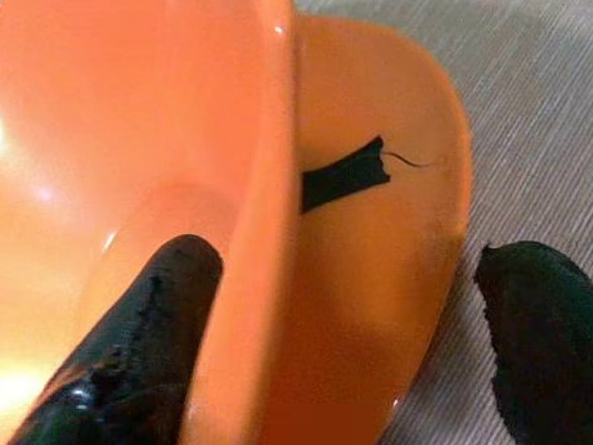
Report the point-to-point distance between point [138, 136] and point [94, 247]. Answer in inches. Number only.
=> 1.7
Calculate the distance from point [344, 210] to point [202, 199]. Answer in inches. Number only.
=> 2.1
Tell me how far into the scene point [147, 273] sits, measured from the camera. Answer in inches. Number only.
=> 3.2
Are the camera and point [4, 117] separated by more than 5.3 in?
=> yes
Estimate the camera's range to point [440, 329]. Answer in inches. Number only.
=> 4.6
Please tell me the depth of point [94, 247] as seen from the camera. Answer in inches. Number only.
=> 7.3
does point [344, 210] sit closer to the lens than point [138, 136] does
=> yes
